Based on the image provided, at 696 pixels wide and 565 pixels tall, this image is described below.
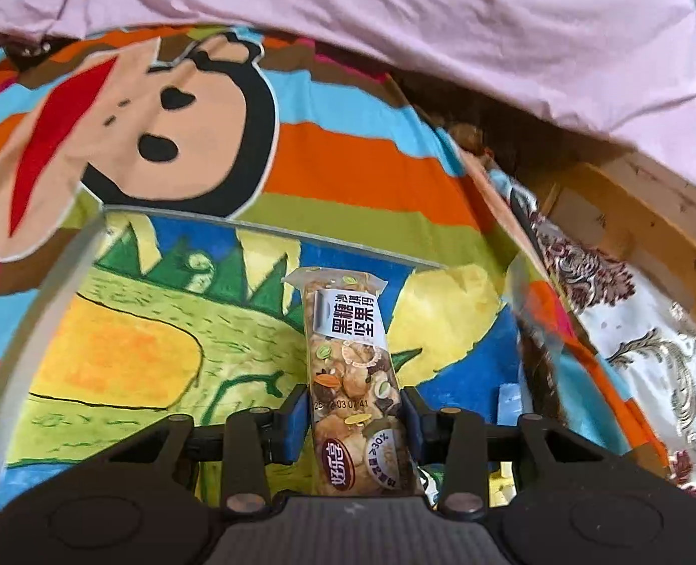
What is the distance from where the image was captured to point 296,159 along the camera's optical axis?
0.36 m

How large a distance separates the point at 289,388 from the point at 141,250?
0.550ft

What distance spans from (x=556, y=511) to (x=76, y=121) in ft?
1.40

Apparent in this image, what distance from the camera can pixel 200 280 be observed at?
0.893 ft

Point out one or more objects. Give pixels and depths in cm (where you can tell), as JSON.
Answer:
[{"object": "striped cartoon monkey bedsheet", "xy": [332, 158], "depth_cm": 37.2}, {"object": "wooden bed rail", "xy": [653, 233], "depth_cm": 37.3}, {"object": "box", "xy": [117, 353], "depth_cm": 20.9}, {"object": "floral white cloth", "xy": [678, 358]}, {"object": "clear nut snack bar", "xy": [350, 373]}, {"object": "pink cover", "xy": [453, 23], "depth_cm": 41.0}]

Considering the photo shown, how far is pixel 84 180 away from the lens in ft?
0.85

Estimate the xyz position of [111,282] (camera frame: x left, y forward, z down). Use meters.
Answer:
(0.183, 0.246, -0.002)

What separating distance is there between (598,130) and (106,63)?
2.179 feet

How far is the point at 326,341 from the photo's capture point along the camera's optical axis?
0.473 ft

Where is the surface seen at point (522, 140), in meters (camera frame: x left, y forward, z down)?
(-0.339, 0.636, -0.284)

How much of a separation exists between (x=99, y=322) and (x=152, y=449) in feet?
0.63

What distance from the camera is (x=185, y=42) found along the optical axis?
14.23 inches

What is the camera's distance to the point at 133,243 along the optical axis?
0.887 feet

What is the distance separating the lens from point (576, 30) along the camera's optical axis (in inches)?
14.73

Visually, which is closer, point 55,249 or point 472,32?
point 55,249

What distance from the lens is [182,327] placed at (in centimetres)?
24.0

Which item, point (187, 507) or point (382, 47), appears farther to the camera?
point (382, 47)

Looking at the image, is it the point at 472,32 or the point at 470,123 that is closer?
the point at 472,32
